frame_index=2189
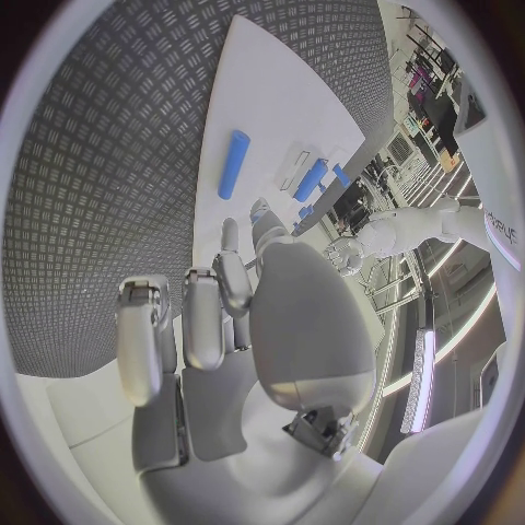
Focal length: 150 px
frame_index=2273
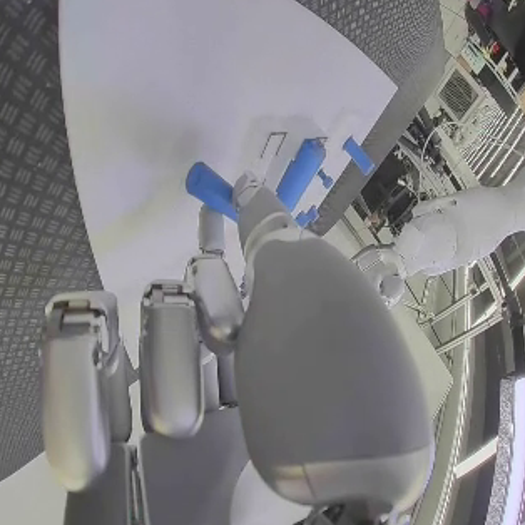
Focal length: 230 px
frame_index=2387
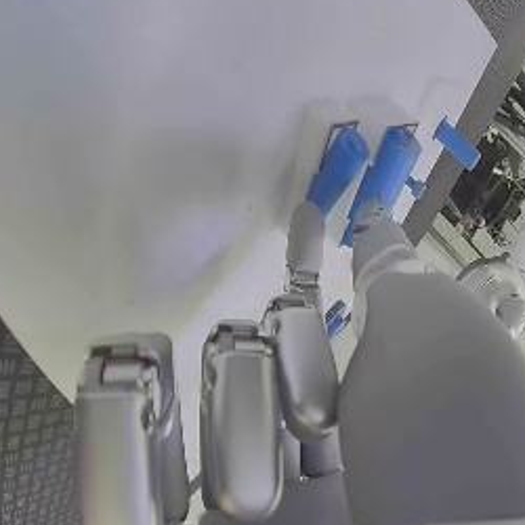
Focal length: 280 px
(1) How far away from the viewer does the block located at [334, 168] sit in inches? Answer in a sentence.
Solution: It's roughly 4.5 inches from the lens.
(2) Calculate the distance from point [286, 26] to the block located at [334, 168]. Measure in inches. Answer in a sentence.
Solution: It comes to 2.1 inches.
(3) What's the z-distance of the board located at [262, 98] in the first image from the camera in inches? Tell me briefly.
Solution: Around 3.4 inches.
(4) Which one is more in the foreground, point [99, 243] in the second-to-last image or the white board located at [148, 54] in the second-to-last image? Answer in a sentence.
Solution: Pretty sure it's the white board located at [148, 54] in the second-to-last image.
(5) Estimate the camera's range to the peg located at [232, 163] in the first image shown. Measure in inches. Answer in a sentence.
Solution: It's 4.1 inches away.
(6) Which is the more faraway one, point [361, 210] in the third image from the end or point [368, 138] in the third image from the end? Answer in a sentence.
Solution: Point [361, 210] in the third image from the end is farther.
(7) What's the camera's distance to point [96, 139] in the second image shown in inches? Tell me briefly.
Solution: Somewhere near 2.9 inches.
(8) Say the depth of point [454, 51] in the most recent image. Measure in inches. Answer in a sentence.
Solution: That's 6.0 inches.
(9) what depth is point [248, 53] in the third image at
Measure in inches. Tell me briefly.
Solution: Looks like 3.0 inches.
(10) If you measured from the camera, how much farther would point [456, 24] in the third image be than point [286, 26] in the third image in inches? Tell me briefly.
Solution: 2.2 inches, approximately.
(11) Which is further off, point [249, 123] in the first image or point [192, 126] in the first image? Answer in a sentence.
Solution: Point [249, 123] in the first image lies farther out.
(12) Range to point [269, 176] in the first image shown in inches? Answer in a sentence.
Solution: The camera is 6.9 inches from point [269, 176] in the first image shown.
